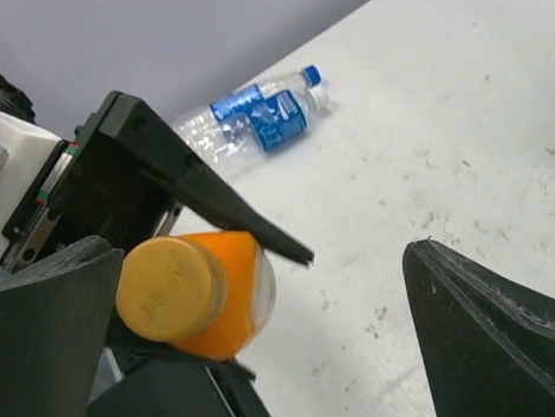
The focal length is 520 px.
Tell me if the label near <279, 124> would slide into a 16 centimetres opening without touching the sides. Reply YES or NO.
YES
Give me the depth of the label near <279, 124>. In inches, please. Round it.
About 28 inches
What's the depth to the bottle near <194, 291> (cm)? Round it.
About 19 centimetres
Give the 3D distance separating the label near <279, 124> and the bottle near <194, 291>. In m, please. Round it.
About 0.53 metres
